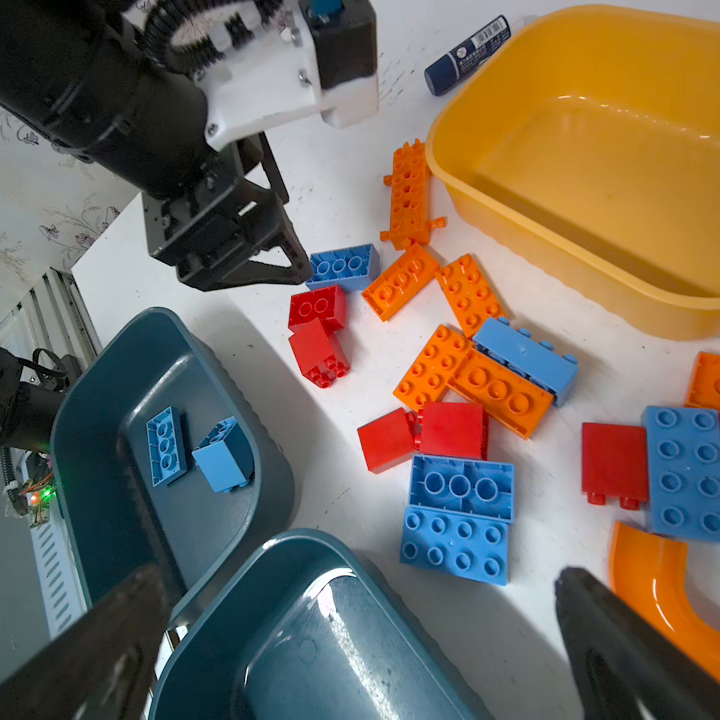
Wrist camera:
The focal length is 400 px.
Gripper vs the yellow tub at (678, 158) in the camera picture: move up or move down to point straight at it?
Options: up | down
up
Looking down the gripper's axis, how far ahead of the tips is the yellow tub at (678, 158)?
Options: 25.2 centimetres | 6.2 centimetres | 12.5 centimetres
25.2 centimetres
What is the distance that the fingertips are from the blue brick at (686, 466)?
Options: 9.9 centimetres | 21.0 centimetres
21.0 centimetres
For alignment with the yellow tub at (678, 158), would you move the gripper left or right?
Options: right | left
right
